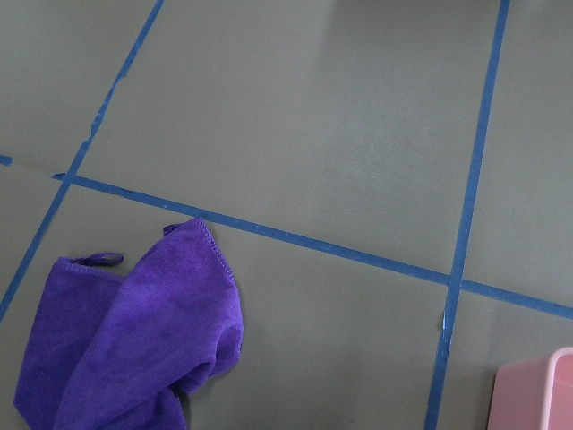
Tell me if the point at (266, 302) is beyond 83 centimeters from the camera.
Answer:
No
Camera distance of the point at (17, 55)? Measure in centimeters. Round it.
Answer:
About 50 centimeters
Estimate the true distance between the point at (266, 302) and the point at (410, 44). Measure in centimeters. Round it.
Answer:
About 33 centimeters
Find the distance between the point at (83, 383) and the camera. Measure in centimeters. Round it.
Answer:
About 34 centimeters
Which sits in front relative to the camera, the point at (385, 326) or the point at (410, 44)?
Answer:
The point at (385, 326)
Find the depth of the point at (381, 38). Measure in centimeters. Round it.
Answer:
About 47 centimeters
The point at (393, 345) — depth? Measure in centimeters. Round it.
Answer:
About 36 centimeters
